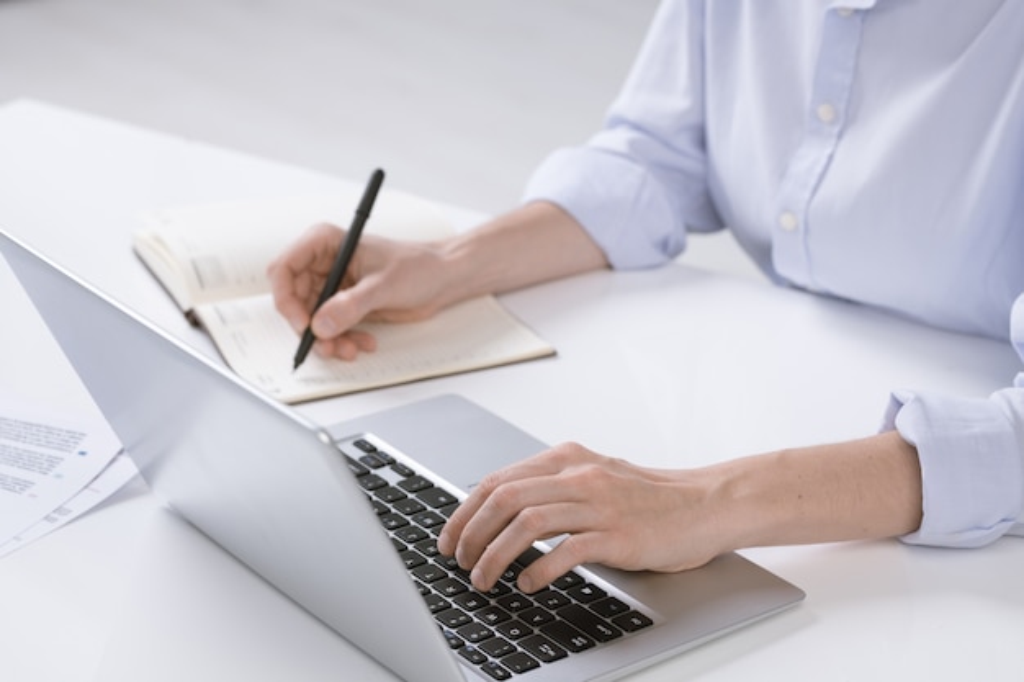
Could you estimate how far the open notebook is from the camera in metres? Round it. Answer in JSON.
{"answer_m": 1.5}
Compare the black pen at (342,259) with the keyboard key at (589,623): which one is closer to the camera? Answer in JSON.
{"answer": "keyboard key"}
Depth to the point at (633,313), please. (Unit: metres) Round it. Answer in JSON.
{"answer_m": 1.6}
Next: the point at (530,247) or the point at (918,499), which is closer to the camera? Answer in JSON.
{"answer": "point at (918,499)"}
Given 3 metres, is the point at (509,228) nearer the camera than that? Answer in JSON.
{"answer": true}
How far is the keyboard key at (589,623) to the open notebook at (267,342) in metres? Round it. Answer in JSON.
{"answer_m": 0.4}
